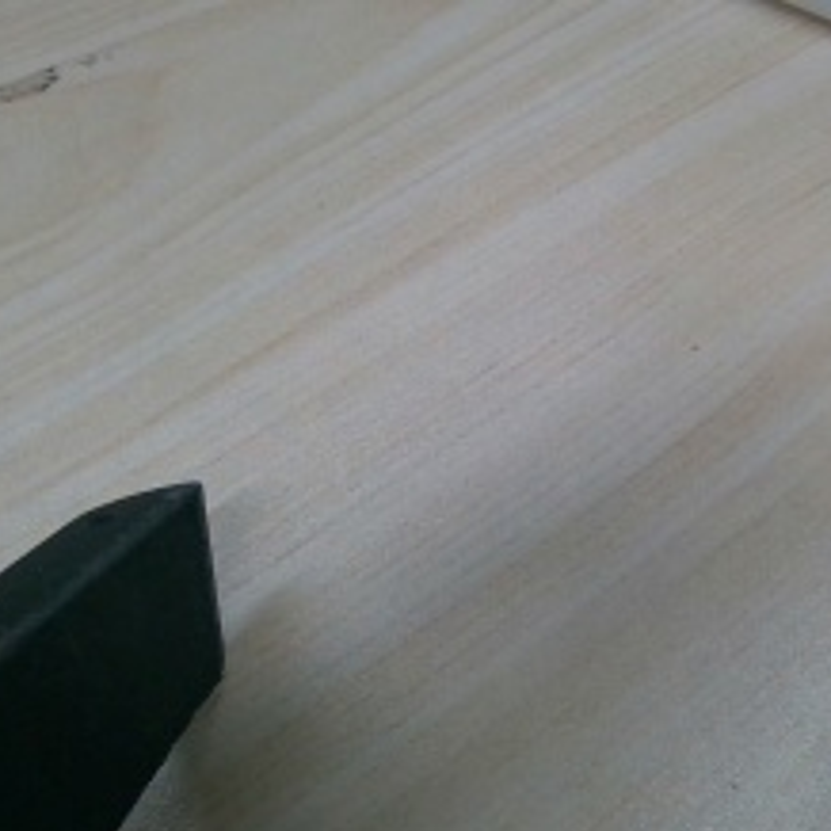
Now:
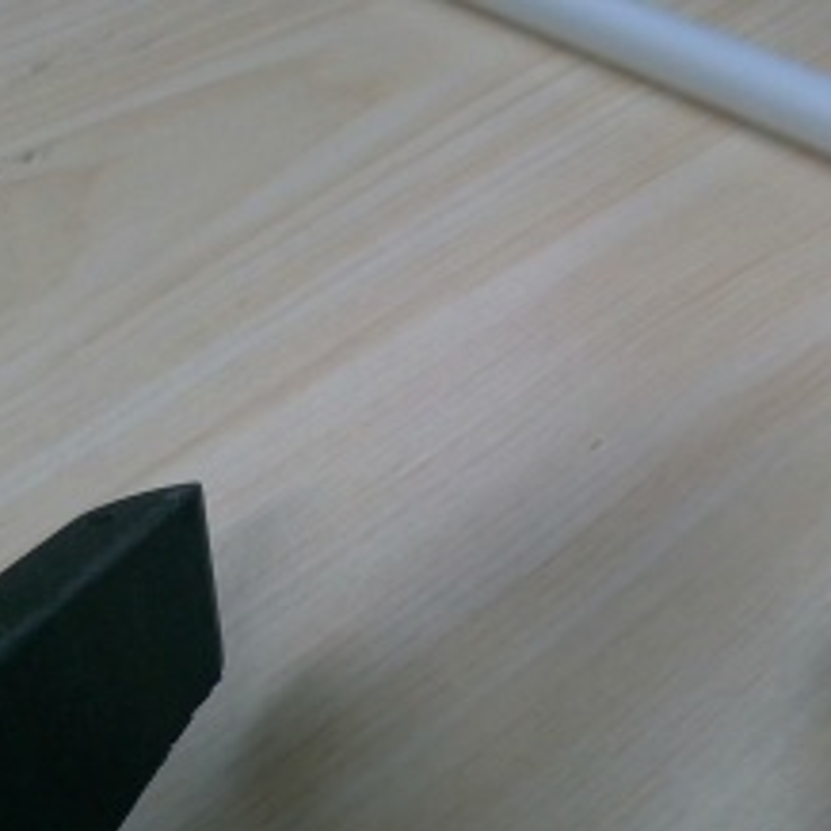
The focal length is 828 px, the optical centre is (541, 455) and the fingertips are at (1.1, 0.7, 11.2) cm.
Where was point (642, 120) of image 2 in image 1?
[731, 23]
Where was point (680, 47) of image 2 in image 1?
out of view
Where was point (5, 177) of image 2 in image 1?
[68, 80]
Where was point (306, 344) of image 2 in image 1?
[385, 249]
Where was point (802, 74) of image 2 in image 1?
out of view
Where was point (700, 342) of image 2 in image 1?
[794, 251]
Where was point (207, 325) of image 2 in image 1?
[282, 229]
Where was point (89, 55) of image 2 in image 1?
out of view
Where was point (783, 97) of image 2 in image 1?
out of view
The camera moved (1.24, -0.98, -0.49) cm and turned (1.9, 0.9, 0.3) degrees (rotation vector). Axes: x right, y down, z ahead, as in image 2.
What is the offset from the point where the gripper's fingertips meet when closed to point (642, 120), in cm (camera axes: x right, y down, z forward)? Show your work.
Match in image 1: (731, 23)
Lens distortion: small
Corrected for the turn = (731, 23) rotated by (-1.9, -0.9, -0.3) degrees = (712, 58)
Shift in x = 712 - 642 = 70 px
Pixels from centre = 712 - 541 = 171 px
Depth = (focal length · move right - pixels from centre · move ahead) / shift = (828 · 1.24 - 171 · (-0.49)) / 70 = (1026.72 - (-83.79)) / 70 = 1110.51 / 70 = 15.9 cm
Right of the camera = (x - centre x) · depth / focal length = (642 - 541) · 15.9 / 828 = 1.9 cm
Down from the camera = (y - centre y) · depth / focal length = (120 - 455) · 15.9 / 828 = -6.4 cm
From the fingertips = (right, down, depth) - fingertips = (1.9, -6.4, 15.9) - (1.1, 0.7, 11.2) = (0.8, -7.1, 4.7) cm
Would the fingertips close on that exact spot? no
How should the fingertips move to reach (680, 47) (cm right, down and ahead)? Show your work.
Match in image 1: out of view, so can't triangulate
Estimated depth ≈ 15.7 cm
Right of the camera = (x - centre x) · depth / focal length = (680 - 541) · 15.7 / 828 = 2.6 cm
Down from the camera = (y - centre y) · depth / focal length = (47 - 455) · 15.7 / 828 = -7.7 cm
From the fingertips = (right, down, depth) - fingertips = (2.6, -7.7, 15.7) - (1.1, 0.7, 11.2) = (1.5, -8.4, 4.5) cm
Would the fingertips close on that exact spot? no
